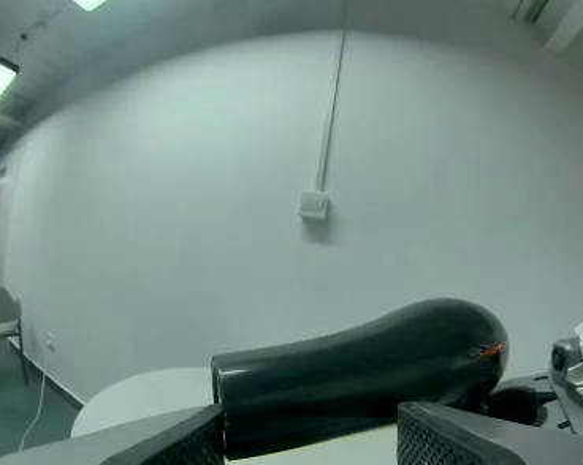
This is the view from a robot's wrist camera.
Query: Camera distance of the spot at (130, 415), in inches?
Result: 15.3
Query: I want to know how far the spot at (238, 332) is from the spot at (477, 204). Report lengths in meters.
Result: 0.944
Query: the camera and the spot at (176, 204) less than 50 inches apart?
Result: Yes.
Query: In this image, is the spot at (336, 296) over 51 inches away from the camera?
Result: No.
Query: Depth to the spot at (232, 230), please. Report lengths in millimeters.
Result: 888
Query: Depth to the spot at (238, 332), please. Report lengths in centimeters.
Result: 80.6
